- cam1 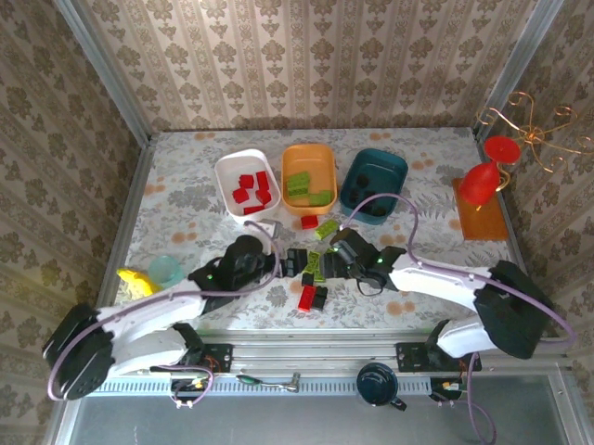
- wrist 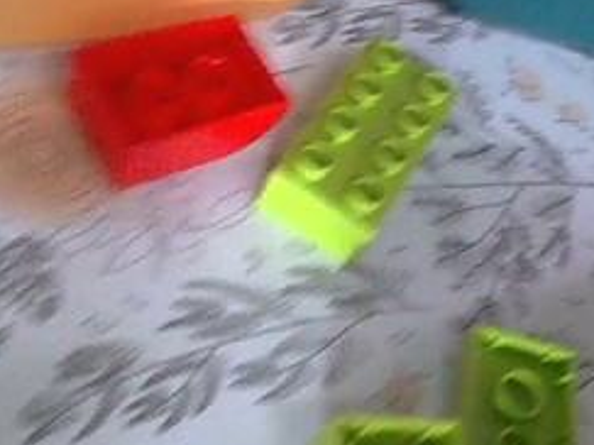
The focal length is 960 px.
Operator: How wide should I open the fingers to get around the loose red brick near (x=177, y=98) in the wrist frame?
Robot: 36mm
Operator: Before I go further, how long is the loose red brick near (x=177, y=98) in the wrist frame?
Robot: 51mm
